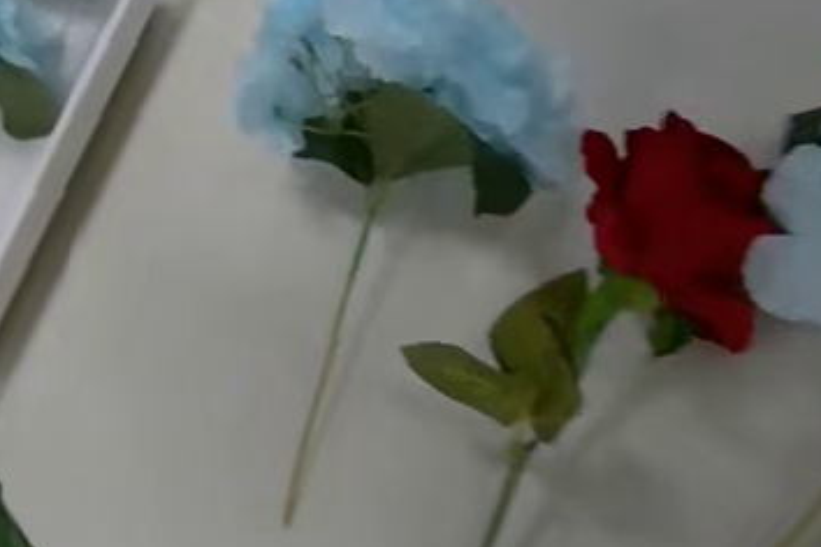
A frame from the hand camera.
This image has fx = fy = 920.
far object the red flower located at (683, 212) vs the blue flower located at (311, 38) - the blue flower
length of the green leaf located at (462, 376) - 6 cm
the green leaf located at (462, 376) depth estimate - 37 cm
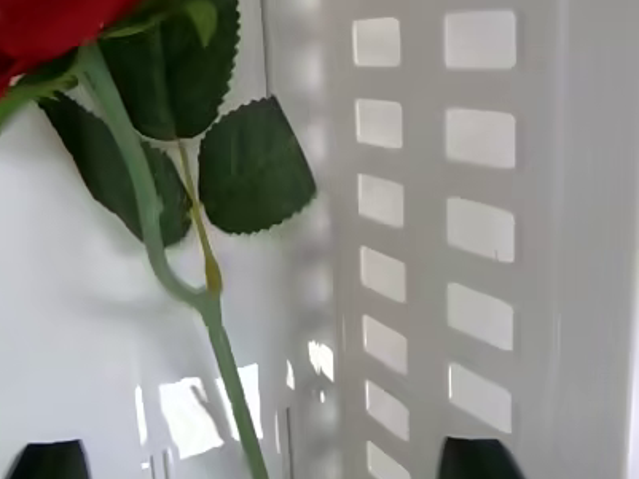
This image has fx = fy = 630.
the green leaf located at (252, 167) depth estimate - 20 cm
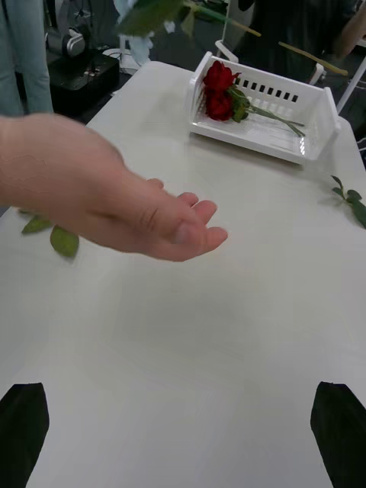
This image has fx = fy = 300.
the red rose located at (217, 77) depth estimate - 76 cm
